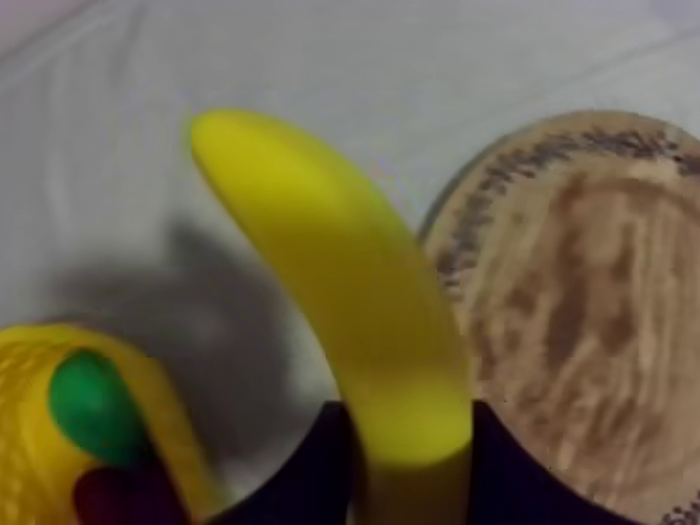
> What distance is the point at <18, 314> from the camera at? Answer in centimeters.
Approximately 35.6 centimeters.
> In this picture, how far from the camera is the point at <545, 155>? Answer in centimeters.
I'd estimate 34.9 centimeters.
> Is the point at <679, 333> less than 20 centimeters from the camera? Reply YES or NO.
NO
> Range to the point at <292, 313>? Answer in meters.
The point at <292, 313> sits about 0.351 meters away.
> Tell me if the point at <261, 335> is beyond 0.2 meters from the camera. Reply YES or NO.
YES
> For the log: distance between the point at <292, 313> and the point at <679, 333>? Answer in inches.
I get 10.8 inches.
